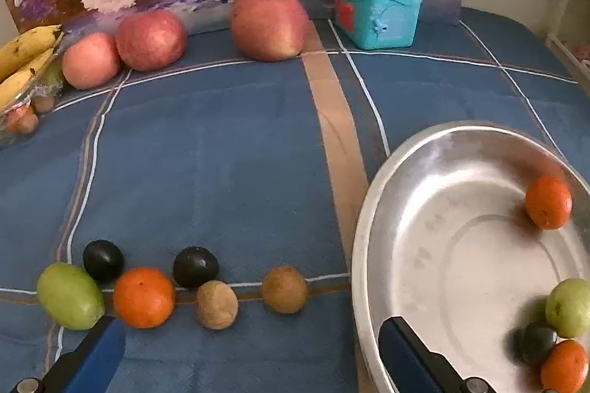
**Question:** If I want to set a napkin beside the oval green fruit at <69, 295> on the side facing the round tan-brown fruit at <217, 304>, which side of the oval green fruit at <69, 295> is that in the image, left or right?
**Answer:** right

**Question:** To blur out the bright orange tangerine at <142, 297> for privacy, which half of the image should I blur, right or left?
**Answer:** left

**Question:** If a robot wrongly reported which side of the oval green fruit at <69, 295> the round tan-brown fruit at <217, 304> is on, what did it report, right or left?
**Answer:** left

